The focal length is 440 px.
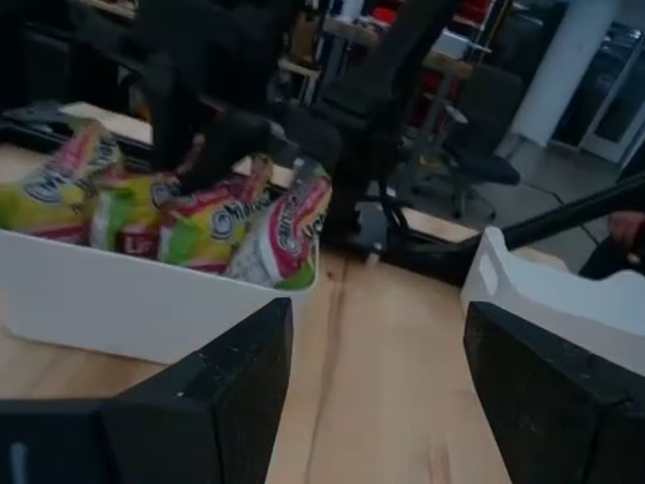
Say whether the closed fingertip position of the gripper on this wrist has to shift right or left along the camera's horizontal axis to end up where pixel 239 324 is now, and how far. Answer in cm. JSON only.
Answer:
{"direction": "left", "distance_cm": 3.3}

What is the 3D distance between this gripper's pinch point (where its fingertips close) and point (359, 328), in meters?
0.274

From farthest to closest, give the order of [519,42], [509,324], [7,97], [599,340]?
[519,42], [7,97], [599,340], [509,324]

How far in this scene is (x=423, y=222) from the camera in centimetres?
61.5

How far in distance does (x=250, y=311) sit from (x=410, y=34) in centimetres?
32.5

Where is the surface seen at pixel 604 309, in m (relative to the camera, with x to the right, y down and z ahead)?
(0.301, 0.073, 0.446)

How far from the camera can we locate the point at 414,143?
9.475 ft

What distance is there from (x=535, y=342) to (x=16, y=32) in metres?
3.102

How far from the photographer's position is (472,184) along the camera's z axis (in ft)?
11.367

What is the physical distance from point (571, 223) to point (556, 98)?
4.681 m

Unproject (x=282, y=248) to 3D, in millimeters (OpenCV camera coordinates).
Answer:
(-23, 4, 259)

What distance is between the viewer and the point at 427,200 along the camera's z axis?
123.27 inches

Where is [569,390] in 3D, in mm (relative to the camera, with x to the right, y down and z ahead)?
(38, 23, 64)

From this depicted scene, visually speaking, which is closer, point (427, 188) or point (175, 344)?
point (175, 344)

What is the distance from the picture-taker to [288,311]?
0.323ft

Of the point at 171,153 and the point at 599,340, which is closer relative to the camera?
the point at 171,153

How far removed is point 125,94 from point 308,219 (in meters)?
3.051

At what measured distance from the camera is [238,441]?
6.7 cm

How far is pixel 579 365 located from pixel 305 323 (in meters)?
0.304

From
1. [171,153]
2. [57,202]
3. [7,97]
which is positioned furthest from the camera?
[7,97]

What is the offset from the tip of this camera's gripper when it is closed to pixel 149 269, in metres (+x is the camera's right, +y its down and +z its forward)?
(-0.108, -0.005, 0.128)

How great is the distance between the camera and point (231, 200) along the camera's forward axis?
276mm

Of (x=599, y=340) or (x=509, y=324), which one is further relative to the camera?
(x=599, y=340)

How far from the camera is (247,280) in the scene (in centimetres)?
25.7

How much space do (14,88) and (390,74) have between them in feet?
9.501

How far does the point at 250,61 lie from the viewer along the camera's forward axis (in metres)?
0.252

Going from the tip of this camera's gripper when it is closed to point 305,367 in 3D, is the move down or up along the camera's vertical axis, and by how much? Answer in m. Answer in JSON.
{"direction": "down", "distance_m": 0.072}
